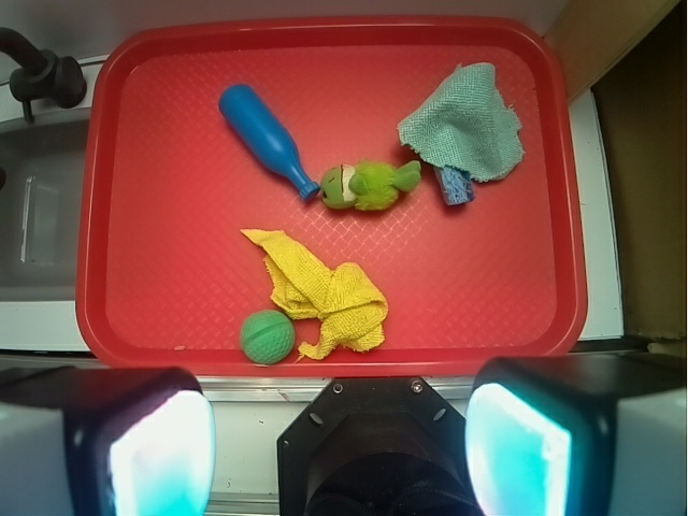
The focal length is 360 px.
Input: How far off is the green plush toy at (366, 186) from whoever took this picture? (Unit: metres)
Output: 0.277
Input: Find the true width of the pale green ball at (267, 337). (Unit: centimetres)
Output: 4.1
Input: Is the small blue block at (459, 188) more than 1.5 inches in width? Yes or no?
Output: No
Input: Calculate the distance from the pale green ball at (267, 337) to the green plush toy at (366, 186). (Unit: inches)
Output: 5.4
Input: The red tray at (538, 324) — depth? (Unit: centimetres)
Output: 28.9
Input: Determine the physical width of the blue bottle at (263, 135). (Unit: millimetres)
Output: 34
